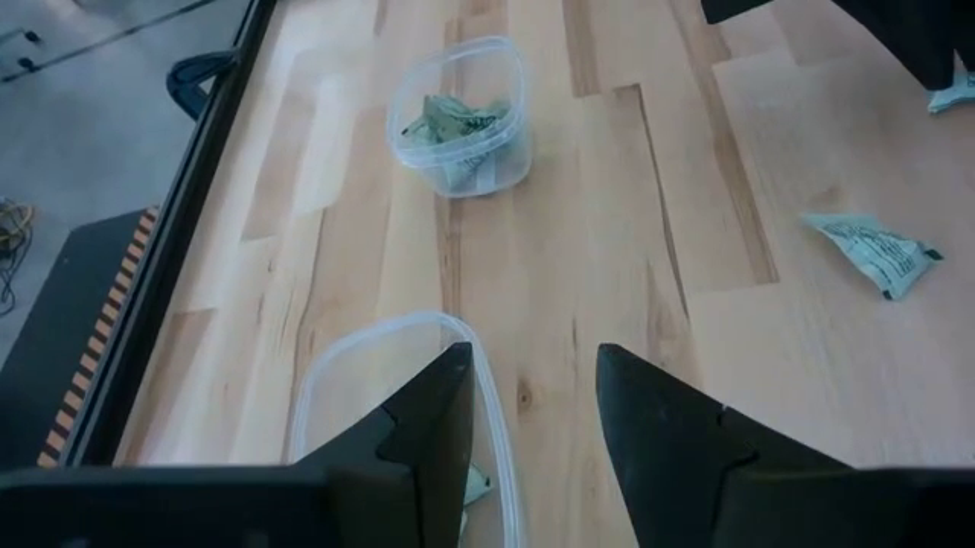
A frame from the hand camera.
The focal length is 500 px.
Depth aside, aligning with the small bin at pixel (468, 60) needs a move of 3.0cm to the left and 8.5cm up.
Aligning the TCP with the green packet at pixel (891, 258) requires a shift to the right.
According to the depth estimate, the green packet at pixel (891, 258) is 20.9cm from the camera.
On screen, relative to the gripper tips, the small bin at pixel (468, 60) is higher.
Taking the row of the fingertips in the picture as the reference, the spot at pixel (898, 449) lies below it.
